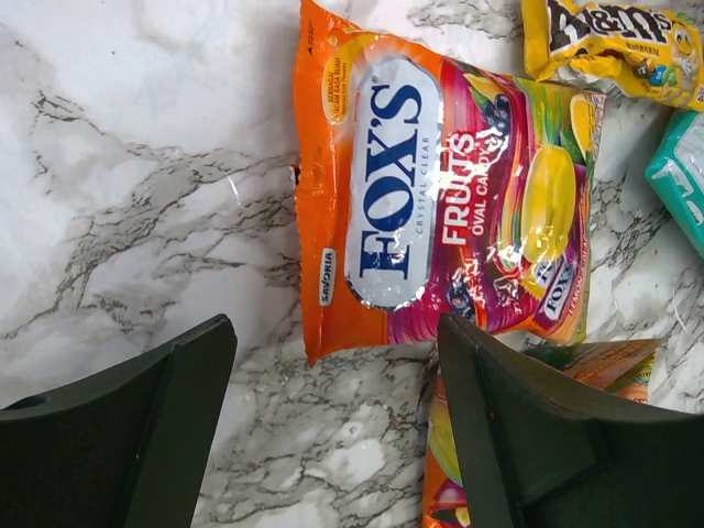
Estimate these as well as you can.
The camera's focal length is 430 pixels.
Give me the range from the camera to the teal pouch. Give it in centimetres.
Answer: About 23.7 centimeters
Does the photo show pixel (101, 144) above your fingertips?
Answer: Yes
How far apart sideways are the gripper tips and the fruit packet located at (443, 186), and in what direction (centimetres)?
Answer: Right: 4.3 centimeters
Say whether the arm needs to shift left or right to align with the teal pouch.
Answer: Right
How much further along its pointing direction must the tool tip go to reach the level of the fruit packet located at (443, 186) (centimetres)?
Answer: About 5.4 centimeters
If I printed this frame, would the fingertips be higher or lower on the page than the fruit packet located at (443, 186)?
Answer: Lower
